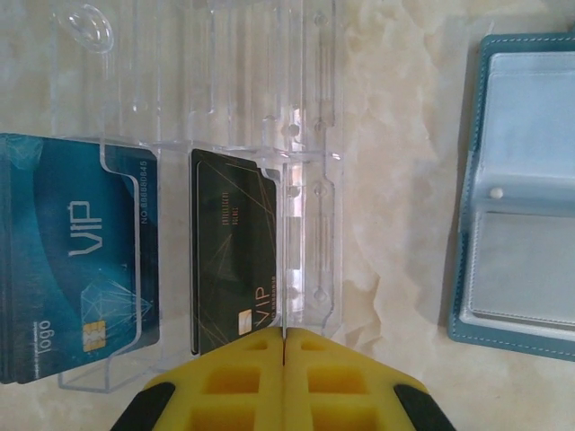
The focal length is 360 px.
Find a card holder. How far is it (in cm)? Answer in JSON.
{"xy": [514, 292], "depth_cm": 17.6}
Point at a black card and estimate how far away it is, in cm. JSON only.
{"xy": [232, 193], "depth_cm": 15.6}
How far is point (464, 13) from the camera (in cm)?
18.4
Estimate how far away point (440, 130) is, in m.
0.189
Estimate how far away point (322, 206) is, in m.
0.207
